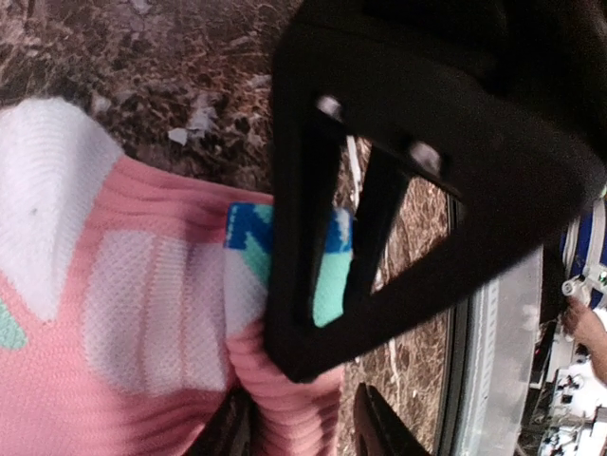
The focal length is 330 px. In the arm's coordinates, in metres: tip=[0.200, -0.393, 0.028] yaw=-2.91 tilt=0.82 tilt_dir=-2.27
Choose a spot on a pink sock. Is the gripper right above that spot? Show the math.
Pink sock: at (143, 286)
Where the gripper would land: (303, 402)
Gap right in the picture ≈ -0.043 m
Gap up in the picture ≈ 0.041 m
Picture right, in the arm's axes = (cos(yaw), sin(yaw)) = (cos(-2.91), sin(-2.91)) = (-0.973, -0.230)
Picture up, in the arm's axes = (-sin(yaw), cos(yaw)) = (0.230, -0.973)
Move = gap right × picture right + gap up × picture up = -0.043 × (-0.973, -0.230) + 0.041 × (0.230, -0.973) = (0.051, -0.030) m
New position = tip + move = (0.200, -0.393) + (0.051, -0.030) = (0.251, -0.423) m
Length of the move = √(0.051² + (-0.030)²) = 0.059 m
Lined up (within 0.02 m)? 0.059 ≥ 0.02, so no
